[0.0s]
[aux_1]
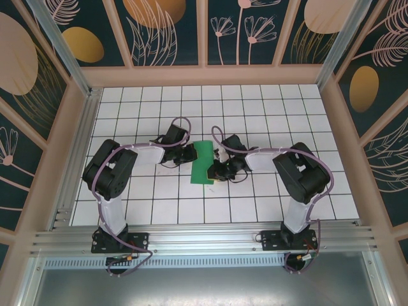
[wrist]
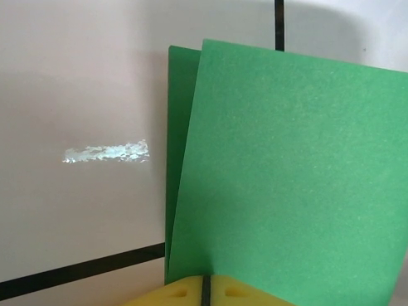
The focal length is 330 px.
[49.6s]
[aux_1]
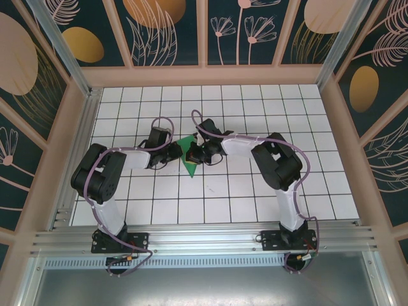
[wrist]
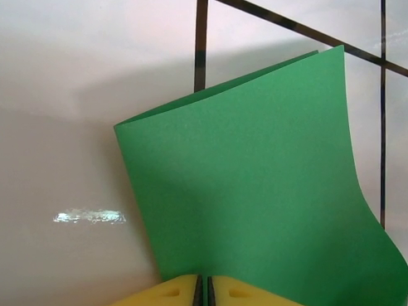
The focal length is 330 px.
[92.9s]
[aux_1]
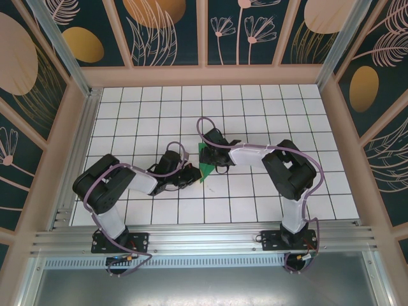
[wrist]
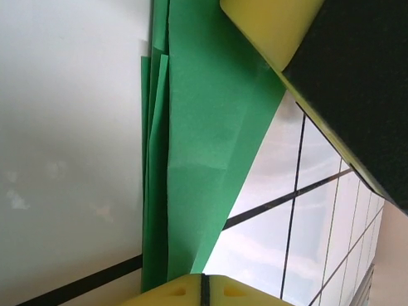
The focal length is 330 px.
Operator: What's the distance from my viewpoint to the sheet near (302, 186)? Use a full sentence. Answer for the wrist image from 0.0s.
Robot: Seen from the camera, the sheet near (302, 186) lies at a depth of 0.09 metres.
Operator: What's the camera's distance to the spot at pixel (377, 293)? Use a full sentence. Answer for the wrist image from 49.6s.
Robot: The spot at pixel (377, 293) lies at roughly 0.13 metres from the camera.
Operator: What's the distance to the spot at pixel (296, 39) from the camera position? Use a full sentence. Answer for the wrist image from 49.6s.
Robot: From where the picture was taken, the spot at pixel (296, 39) is about 0.12 metres away.
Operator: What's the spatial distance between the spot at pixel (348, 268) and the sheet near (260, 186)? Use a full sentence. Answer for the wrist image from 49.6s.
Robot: The actual distance between the spot at pixel (348, 268) and the sheet near (260, 186) is close to 0.06 metres.
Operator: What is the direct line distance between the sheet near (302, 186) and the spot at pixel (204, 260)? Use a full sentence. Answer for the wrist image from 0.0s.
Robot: From the sheet near (302, 186) to the spot at pixel (204, 260) it is 0.03 metres.
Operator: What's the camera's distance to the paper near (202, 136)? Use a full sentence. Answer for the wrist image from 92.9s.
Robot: The paper near (202, 136) has a depth from the camera of 0.09 metres.
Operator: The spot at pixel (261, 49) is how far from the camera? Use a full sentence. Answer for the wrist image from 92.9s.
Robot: The depth of the spot at pixel (261, 49) is 0.07 metres.
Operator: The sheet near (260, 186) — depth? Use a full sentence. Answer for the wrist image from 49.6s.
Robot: The depth of the sheet near (260, 186) is 0.10 metres.
